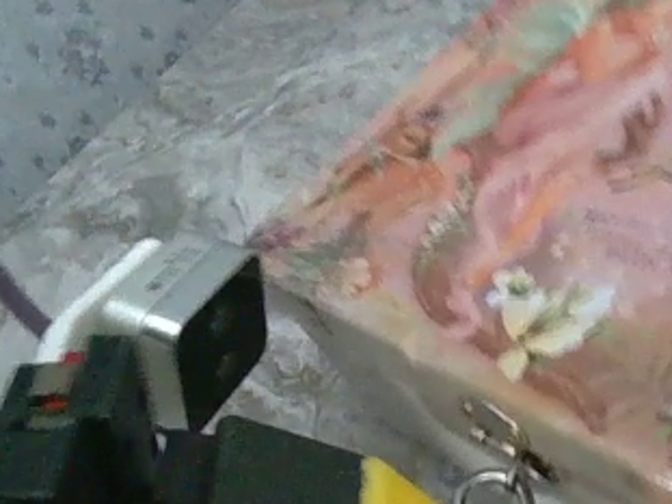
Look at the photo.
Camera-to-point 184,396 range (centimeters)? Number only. 22.5
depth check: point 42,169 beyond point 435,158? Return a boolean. true
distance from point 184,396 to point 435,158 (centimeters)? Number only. 10.5
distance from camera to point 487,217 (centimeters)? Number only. 23.4
